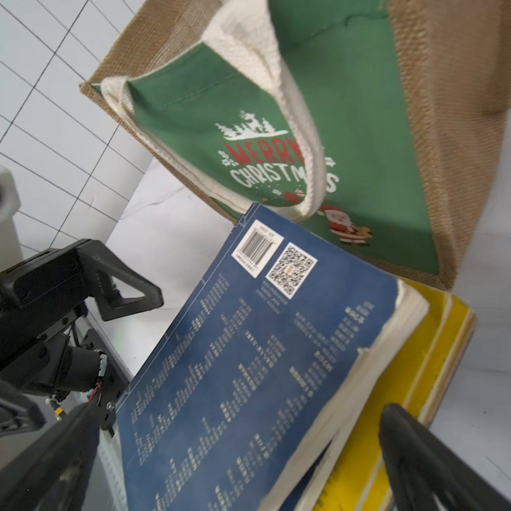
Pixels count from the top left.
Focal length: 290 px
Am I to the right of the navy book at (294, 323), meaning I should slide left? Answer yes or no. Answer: no
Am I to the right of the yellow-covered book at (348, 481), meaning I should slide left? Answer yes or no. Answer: no
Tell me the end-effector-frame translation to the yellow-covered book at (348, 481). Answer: right 0.053 m / down 0.068 m / forward 0.017 m
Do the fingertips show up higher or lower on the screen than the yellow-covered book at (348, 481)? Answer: higher
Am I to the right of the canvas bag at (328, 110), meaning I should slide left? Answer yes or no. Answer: no
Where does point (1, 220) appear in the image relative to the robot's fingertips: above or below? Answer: above
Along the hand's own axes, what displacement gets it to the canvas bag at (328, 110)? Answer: right 0.046 m / up 0.084 m / forward 0.105 m
